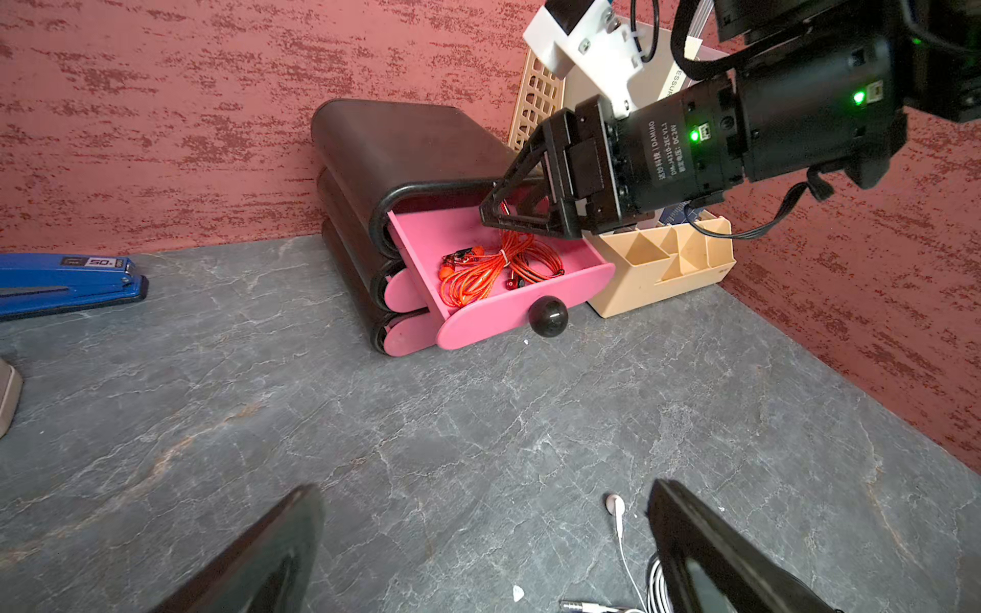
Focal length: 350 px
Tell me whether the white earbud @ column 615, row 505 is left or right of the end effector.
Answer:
right
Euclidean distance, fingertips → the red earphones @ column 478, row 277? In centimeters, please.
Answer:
19.6
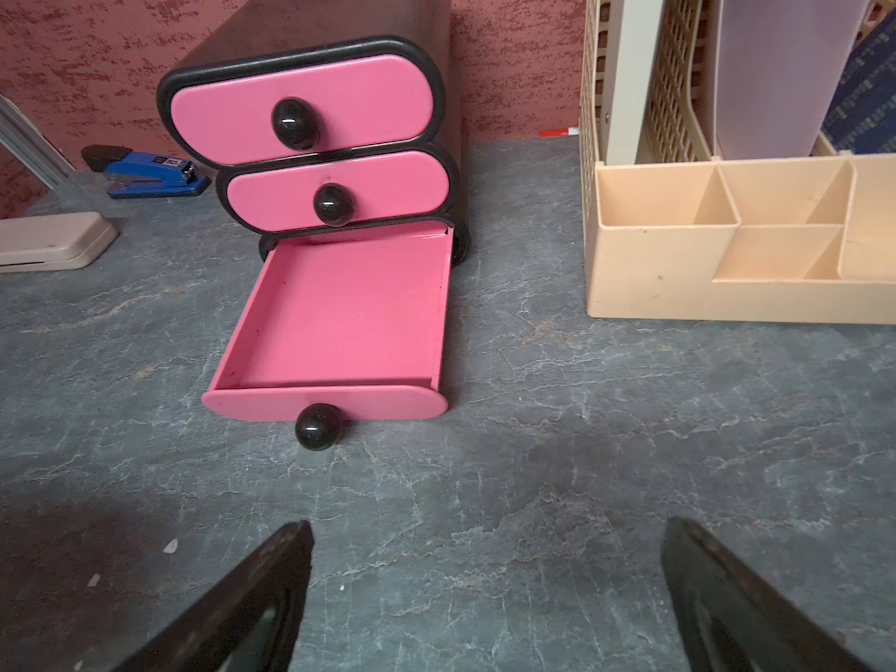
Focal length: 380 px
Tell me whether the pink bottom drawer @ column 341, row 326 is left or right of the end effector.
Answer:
left
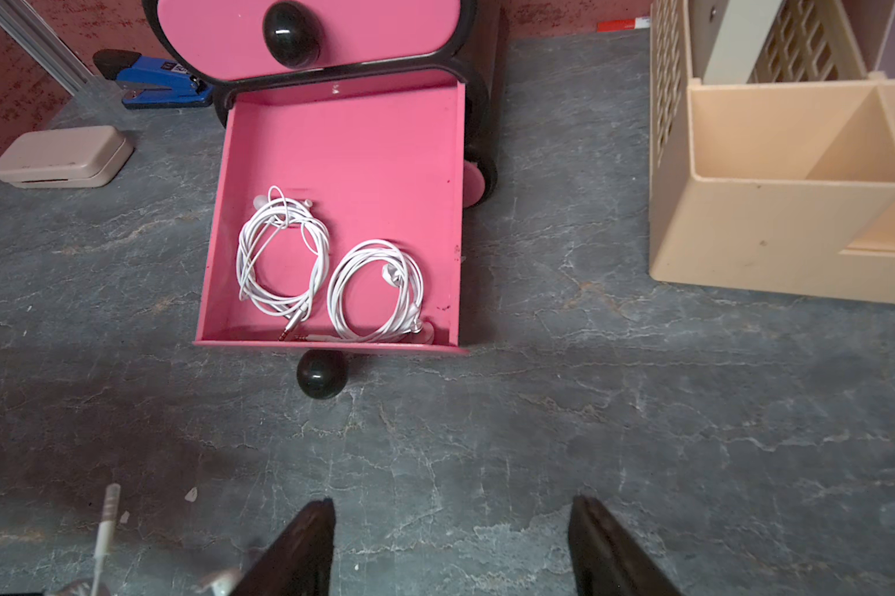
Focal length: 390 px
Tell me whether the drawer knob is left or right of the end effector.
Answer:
left
